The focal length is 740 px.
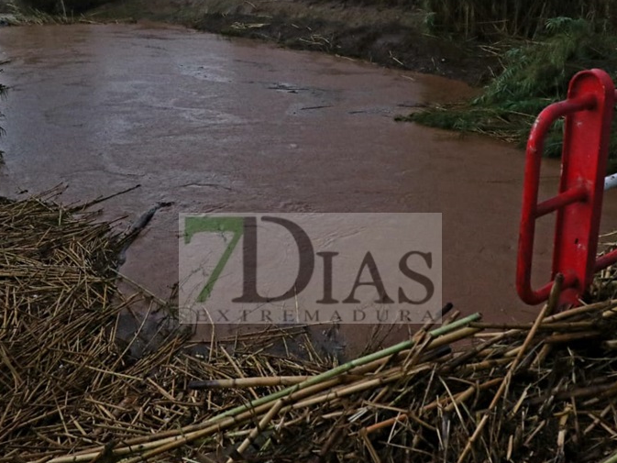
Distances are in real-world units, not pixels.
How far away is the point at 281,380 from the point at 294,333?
1.07 metres

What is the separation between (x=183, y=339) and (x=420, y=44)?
966 centimetres

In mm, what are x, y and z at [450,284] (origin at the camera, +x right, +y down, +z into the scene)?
(752, 280, 3971)

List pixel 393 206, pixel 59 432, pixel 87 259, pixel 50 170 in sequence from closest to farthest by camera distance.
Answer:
pixel 59 432 → pixel 87 259 → pixel 393 206 → pixel 50 170

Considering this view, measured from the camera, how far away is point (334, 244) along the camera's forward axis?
450 cm

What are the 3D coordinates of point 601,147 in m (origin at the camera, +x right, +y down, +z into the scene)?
(0.89, -0.26, 2.25)

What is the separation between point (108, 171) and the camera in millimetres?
6123

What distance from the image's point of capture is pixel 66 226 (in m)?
4.80

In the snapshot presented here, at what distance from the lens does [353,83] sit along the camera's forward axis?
10649mm

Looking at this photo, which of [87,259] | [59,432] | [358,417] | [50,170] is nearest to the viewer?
[358,417]

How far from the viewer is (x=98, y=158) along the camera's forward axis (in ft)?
21.5

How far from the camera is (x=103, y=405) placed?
298 centimetres

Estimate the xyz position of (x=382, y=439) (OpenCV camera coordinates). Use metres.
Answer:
(0.20, 0.56, 2.06)

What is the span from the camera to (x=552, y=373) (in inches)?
83.4

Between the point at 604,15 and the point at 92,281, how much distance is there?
904 cm

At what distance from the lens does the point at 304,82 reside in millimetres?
10768

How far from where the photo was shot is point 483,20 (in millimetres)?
12067

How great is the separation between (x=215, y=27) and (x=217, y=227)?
13.8 metres

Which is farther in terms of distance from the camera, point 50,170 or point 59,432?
point 50,170

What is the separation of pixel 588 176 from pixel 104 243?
3.09 m

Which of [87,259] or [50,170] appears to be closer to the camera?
[87,259]

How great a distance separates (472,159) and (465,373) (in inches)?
176

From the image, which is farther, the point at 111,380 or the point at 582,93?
the point at 111,380
